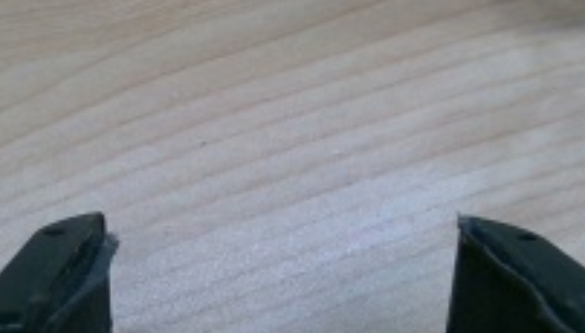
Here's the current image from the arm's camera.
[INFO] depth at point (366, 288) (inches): 4.8
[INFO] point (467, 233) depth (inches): 3.8
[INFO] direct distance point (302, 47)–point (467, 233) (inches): 2.9
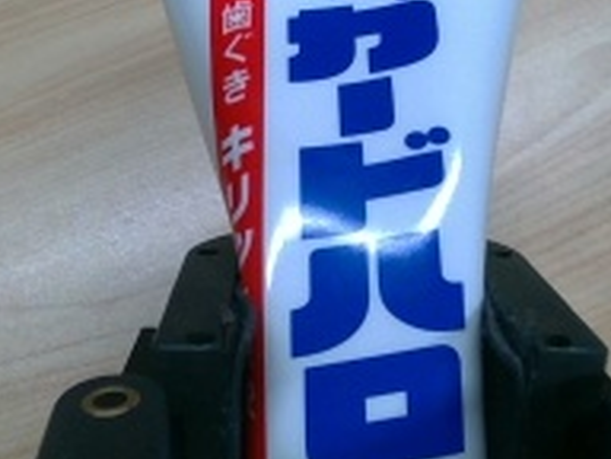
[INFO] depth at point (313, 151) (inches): 3.3
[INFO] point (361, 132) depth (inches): 3.3
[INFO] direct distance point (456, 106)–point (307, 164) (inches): 0.8
